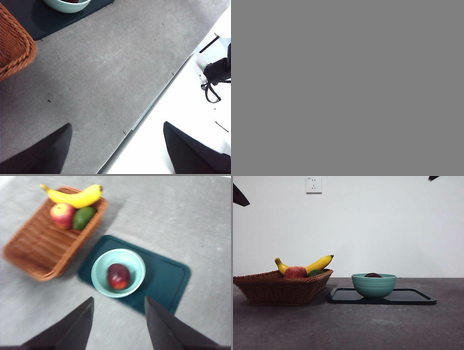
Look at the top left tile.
Along the camera's viewing axis, pixel (106, 153) is 0.311 m out.
The distance from the camera to the worktop at pixel (108, 72) is 0.364 m.
The distance separating pixel (24, 51) and pixel (65, 105) is roughly 0.113 m.
From the viewpoint of this photo, pixel (31, 49) is 0.246 m away.
Of pixel (24, 51) and pixel (206, 139), the camera is closer to pixel (24, 51).
Out of pixel (43, 155) and pixel (140, 84), closest to the camera is pixel (43, 155).
The distance from the camera to pixel (65, 105) is 0.305 m.
